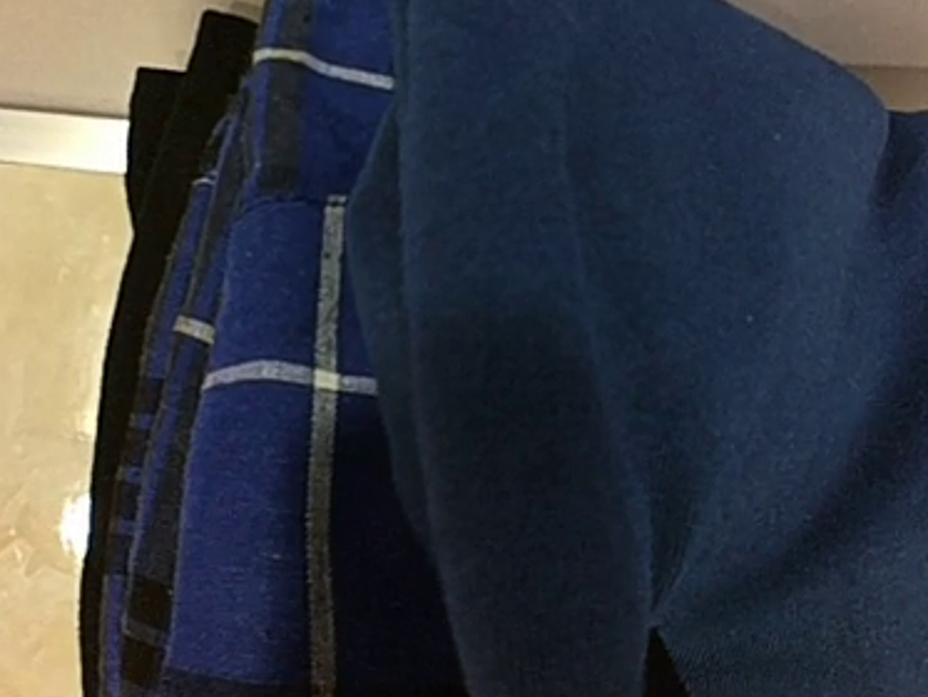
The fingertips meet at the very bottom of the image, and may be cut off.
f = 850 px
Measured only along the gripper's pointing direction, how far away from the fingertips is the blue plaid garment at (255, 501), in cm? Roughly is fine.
Approximately 3 cm
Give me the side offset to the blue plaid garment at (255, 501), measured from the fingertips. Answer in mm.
Left 49 mm
